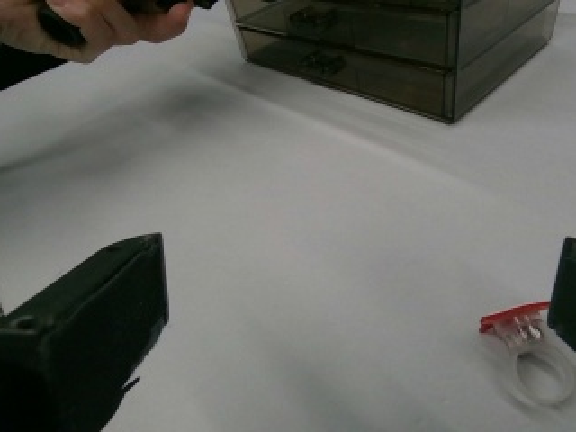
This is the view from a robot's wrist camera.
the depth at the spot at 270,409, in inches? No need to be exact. 6 inches, roughly.
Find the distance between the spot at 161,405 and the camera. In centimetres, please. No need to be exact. Depth: 16 centimetres.
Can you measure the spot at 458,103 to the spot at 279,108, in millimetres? The distance is about 135 millimetres.
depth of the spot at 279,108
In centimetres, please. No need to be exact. Roughly 31 centimetres.
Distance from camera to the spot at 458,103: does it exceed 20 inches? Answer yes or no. No
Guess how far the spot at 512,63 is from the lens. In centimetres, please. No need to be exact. Somewhere near 26 centimetres.
